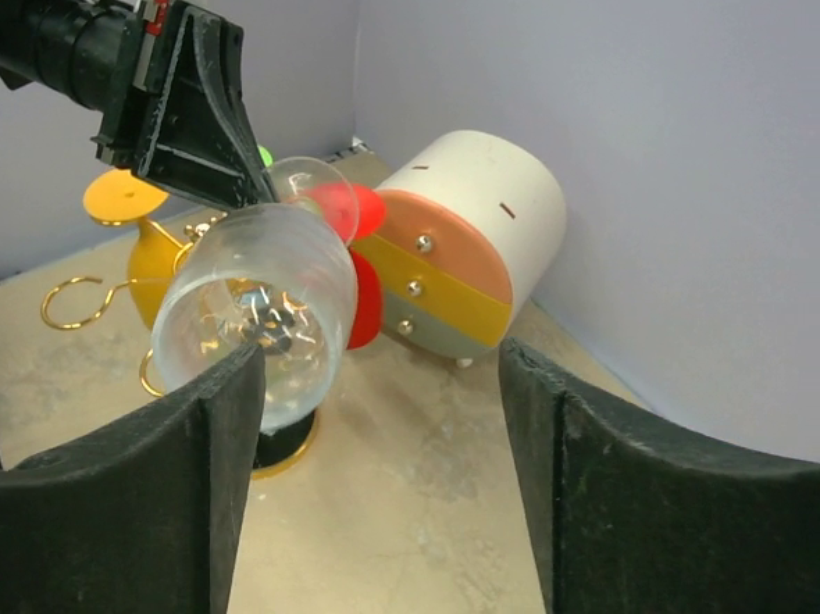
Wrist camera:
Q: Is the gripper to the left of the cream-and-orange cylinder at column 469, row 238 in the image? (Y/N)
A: Y
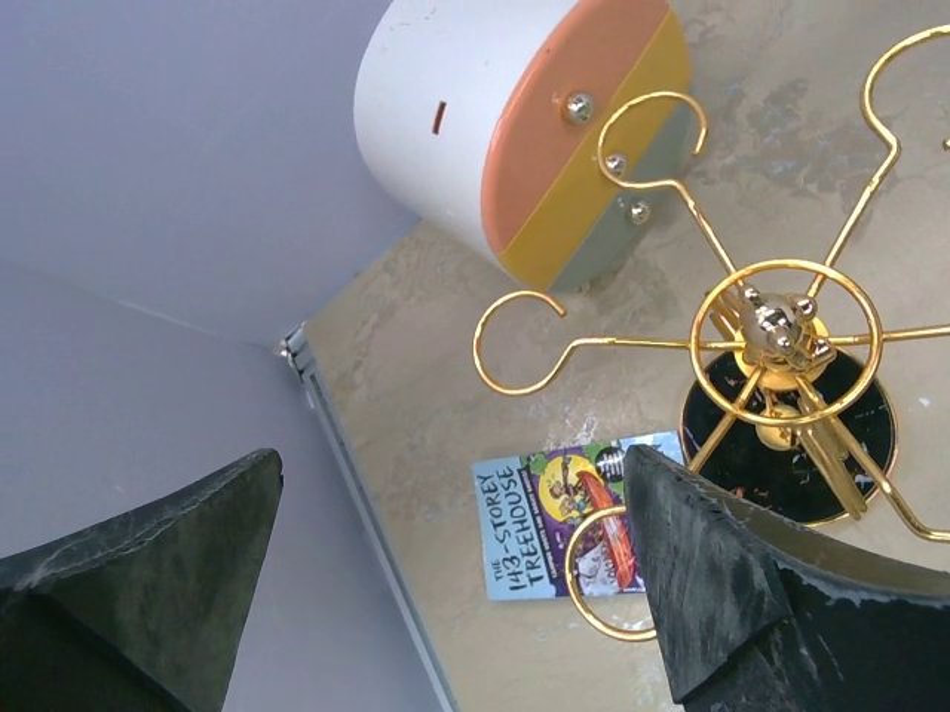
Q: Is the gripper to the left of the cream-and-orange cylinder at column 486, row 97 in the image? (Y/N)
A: Y
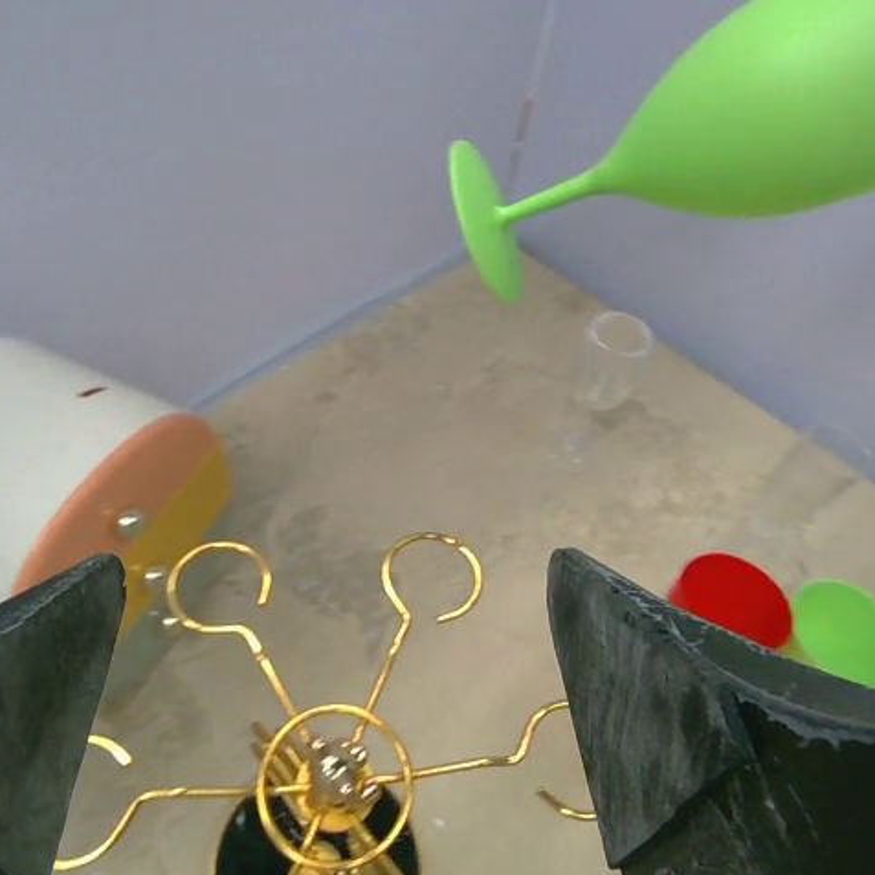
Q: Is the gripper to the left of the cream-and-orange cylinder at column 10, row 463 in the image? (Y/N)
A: N
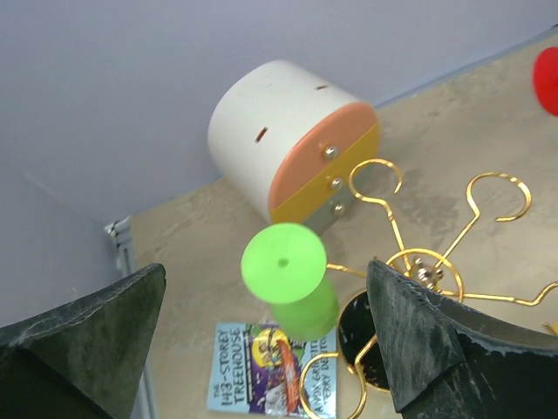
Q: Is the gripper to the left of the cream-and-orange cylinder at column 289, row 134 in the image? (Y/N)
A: Y
